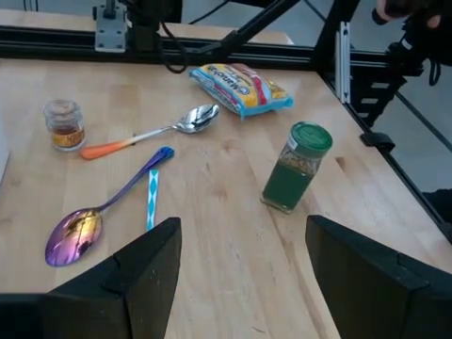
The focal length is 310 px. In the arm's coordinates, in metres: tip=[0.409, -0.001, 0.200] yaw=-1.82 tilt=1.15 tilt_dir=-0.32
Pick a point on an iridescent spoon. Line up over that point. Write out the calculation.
Iridescent spoon: pixel (75, 234)
Spot straight below the gripper: below the image
Error right in the image ≈ -0.119 m
Error up in the image ≈ 0.106 m
Image right, in the arm's axes = (cos(yaw), sin(yaw)) = (cos(-1.82), sin(-1.82)) = (-0.247, -0.969)
Image up, in the arm's axes = (-sin(yaw), cos(yaw)) = (0.969, -0.247)
Move = error right × image right + error up × image up = -0.119 × (-0.247, -0.969) + 0.106 × (0.969, -0.247) = (0.132, 0.089) m
New position = tip + move = (0.409, -0.001) + (0.132, 0.089) = (0.541, 0.088) m
Length of the move = √(0.132² + 0.089²) = 0.159 m
Lined up before moving (within 0.02 m)? 0.159 ≥ 0.02, so no
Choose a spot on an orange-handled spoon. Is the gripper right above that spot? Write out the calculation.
Orange-handled spoon: pixel (195, 121)
Spot straight below the gripper: below the image
Error right in the image ≈ -0.010 m
Error up in the image ≈ 0.300 m
Image right, in the arm's axes = (cos(yaw), sin(yaw)) = (cos(-1.82), sin(-1.82)) = (-0.247, -0.969)
Image up, in the arm's axes = (-sin(yaw), cos(yaw)) = (0.969, -0.247)
Move = error right × image right + error up × image up = -0.010 × (-0.247, -0.969) + 0.300 × (0.969, -0.247) = (0.293, -0.064) m
New position = tip + move = (0.409, -0.001) + (0.293, -0.064) = (0.702, -0.065) m
Length of the move = √(0.293² + (-0.064)²) = 0.300 m
Lined up (within 0.02 m)? 0.300 ≥ 0.02, so no
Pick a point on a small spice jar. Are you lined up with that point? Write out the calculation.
Small spice jar: pixel (308, 145)
Spot straight below the gripper: below the image
Error right in the image ≈ 0.099 m
Error up in the image ≈ 0.171 m
Image right, in the arm's axes = (cos(yaw), sin(yaw)) = (cos(-1.82), sin(-1.82)) = (-0.247, -0.969)
Image up, in the arm's axes = (-sin(yaw), cos(yaw)) = (0.969, -0.247)
Move = error right × image right + error up × image up = 0.099 × (-0.247, -0.969) + 0.171 × (0.969, -0.247) = (0.141, -0.138) m
New position = tip + move = (0.409, -0.001) + (0.141, -0.138) = (0.550, -0.139) m
Length of the move = √(0.141² + (-0.138)²) = 0.197 m
Lined up (within 0.02 m)? 0.197 ≥ 0.02, so no
